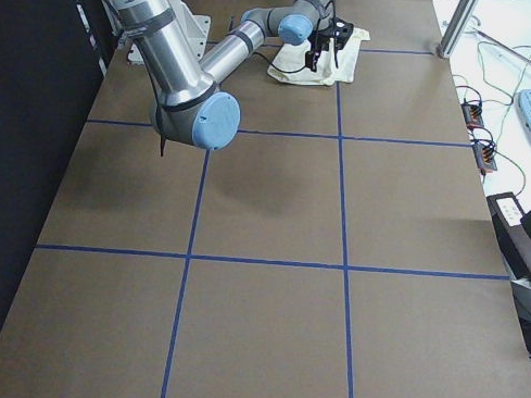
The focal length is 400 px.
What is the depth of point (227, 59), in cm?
98.2
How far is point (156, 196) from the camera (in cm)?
111.6
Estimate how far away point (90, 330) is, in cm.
92.1
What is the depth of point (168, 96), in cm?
75.2
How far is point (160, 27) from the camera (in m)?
0.676
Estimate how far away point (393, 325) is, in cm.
92.8
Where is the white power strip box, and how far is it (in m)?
(511, 212), 1.131 m
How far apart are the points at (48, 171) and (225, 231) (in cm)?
55.4
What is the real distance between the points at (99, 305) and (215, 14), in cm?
110.4
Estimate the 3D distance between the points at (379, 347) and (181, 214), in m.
0.581
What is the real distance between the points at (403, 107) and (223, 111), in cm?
75.1
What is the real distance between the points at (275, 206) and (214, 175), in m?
0.199
